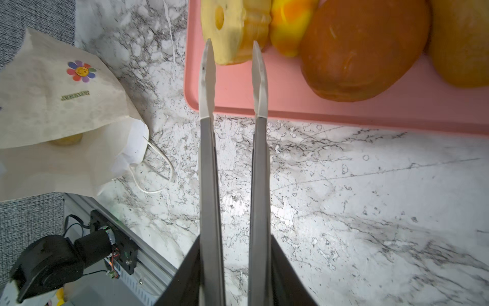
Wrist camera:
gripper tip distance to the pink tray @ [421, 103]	20 cm
